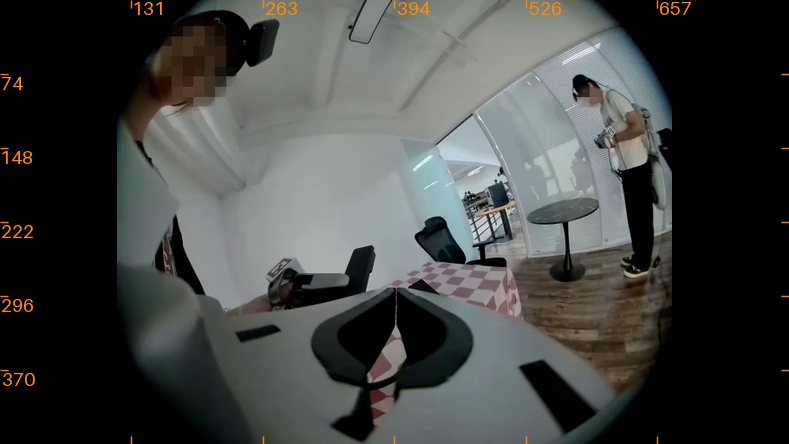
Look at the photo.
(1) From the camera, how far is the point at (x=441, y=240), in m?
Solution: About 1.40 meters
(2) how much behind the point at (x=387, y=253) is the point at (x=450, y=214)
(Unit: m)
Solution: About 0.58 meters
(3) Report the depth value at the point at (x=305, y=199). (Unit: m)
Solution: About 1.17 meters
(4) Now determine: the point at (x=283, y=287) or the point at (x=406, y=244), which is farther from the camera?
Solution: The point at (x=406, y=244)
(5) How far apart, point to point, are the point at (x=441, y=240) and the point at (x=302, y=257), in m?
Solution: About 1.44 meters
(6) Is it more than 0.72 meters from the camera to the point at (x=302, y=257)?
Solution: Yes
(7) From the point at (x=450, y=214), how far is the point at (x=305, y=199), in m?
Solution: About 2.02 meters
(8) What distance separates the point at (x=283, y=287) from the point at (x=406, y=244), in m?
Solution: About 1.49 meters
